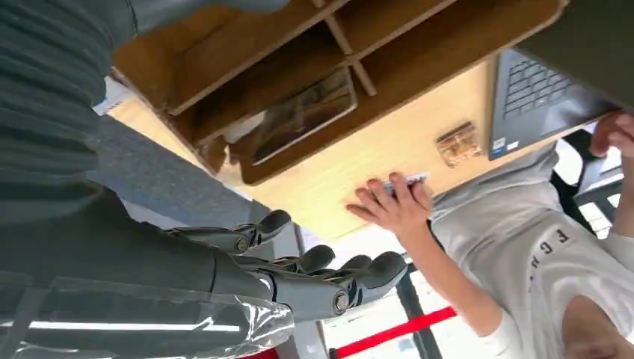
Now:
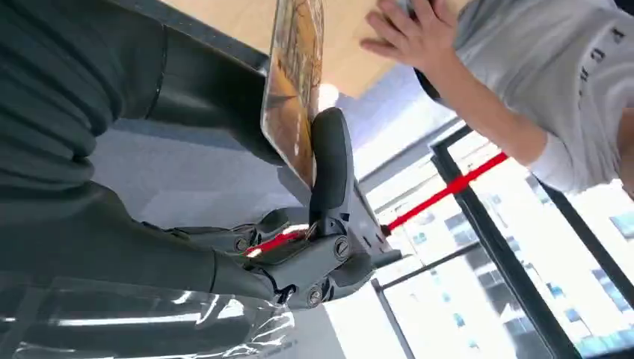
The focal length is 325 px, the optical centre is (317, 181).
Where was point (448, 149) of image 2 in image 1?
[412, 275]
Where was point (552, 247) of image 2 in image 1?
out of view
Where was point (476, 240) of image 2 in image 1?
out of view
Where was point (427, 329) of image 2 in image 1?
out of view
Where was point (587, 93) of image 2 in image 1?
[537, 280]
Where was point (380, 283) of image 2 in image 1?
out of view
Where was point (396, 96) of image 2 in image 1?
hidden
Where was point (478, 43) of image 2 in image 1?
[449, 207]
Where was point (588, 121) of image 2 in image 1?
[537, 306]
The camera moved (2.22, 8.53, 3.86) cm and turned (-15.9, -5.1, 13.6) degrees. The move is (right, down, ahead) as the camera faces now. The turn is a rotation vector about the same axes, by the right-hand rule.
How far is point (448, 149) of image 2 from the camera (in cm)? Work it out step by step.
In image 1: (412, 275)
Lens distortion: small
With the camera's turn undone = (412, 275) rotated by (15.9, 5.1, -13.6) degrees = (450, 156)
Disparity in y = 156 - 149 = 7 px, too small to triangulate
Estimated depth ≈ 354.5 cm
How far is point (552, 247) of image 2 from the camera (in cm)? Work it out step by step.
In image 1: out of view, so can't triangulate
Estimated depth ≈ 281.4 cm
